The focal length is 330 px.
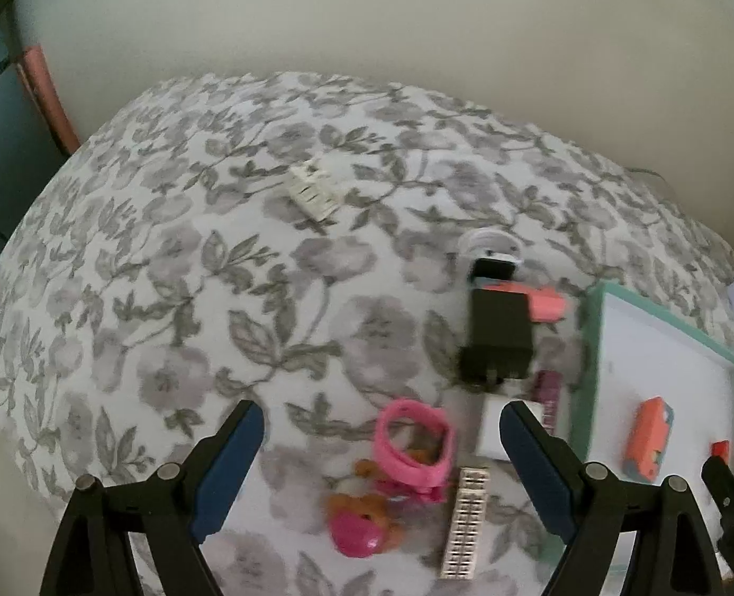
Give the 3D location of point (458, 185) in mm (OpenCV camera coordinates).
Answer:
(92, -116, 311)

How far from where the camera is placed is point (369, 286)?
0.256 meters

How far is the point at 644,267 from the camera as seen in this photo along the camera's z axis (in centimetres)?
27.1

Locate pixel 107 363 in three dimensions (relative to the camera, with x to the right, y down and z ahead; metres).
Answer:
(-0.237, 0.054, 0.222)

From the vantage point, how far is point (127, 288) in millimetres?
257

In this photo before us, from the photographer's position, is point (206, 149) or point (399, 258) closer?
point (399, 258)

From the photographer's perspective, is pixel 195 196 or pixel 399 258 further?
pixel 195 196

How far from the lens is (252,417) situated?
0.325 feet

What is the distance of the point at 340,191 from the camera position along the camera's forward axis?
1.003 feet

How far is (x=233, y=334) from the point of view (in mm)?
237

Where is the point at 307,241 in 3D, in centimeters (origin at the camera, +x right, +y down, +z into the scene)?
(-5.1, -4.9, 27.7)

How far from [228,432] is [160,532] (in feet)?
0.135

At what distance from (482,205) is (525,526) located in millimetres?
285

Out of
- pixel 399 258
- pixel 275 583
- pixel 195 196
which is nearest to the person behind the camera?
pixel 275 583

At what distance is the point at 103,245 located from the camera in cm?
28.5

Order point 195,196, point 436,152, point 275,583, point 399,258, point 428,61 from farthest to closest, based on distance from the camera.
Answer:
point 428,61 → point 436,152 → point 195,196 → point 399,258 → point 275,583

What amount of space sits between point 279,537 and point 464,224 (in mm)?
295

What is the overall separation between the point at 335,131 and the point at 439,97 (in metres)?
0.176

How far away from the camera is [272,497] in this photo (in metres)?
0.182

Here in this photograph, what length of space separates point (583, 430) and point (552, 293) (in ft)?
0.356

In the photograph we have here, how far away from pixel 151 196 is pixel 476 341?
1.249ft

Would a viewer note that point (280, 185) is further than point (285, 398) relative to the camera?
Yes

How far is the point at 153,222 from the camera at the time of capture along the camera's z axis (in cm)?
29.5
